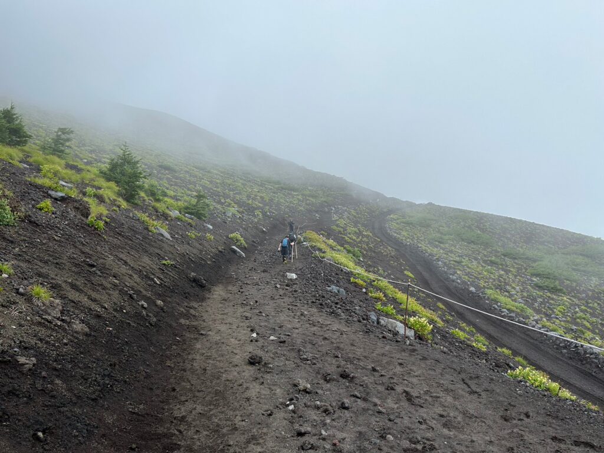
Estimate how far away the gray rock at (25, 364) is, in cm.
469.1
